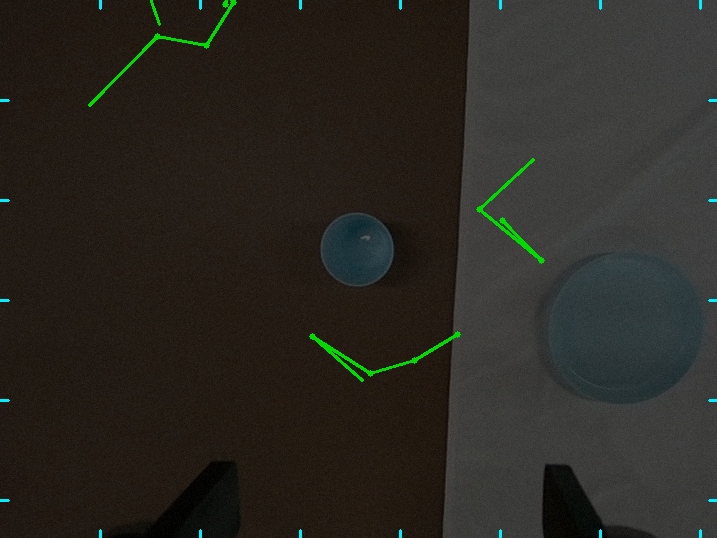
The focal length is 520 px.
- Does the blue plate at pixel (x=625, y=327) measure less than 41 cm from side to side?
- yes
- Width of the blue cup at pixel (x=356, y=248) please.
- 8.7 cm
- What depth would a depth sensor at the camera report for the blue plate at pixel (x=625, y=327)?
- 62.8 cm
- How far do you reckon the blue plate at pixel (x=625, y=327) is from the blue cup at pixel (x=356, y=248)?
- 33.9 cm
